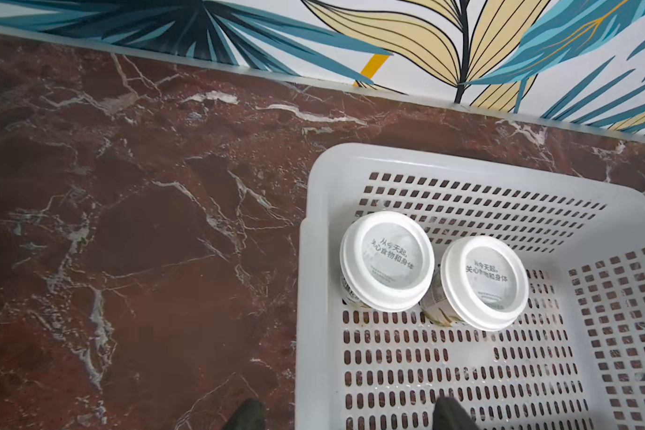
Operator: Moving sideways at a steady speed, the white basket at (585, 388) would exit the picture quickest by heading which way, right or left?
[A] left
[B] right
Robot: [B] right
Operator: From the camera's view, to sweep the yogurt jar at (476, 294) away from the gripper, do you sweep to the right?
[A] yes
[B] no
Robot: [A] yes
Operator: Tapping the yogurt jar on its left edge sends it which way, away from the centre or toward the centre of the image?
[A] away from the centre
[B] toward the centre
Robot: [A] away from the centre
